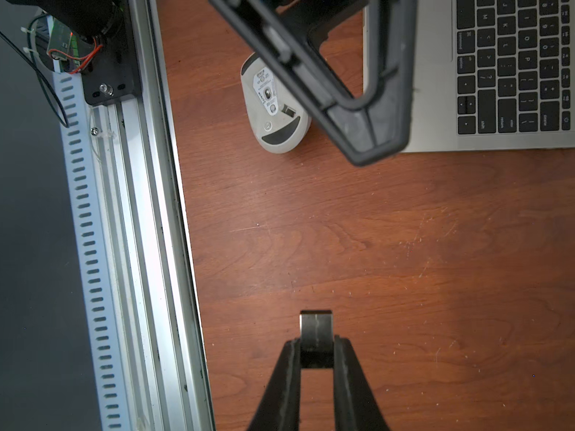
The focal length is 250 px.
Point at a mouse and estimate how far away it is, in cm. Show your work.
Pixel: (280, 121)
Edges: (240, 77), (297, 144)
Size in the image = sqrt((297 - 240)**2 + (144 - 77)**2) = 88 px
Actual size ~ 8.4 cm
Depth = focal length * actual size / size in the image = 250 * 8.4 / 88 = 23.9 cm
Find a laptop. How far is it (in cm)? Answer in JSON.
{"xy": [533, 73], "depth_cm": 23.9}
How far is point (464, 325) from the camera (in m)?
0.258
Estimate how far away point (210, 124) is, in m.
0.285
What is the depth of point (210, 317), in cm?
29.4
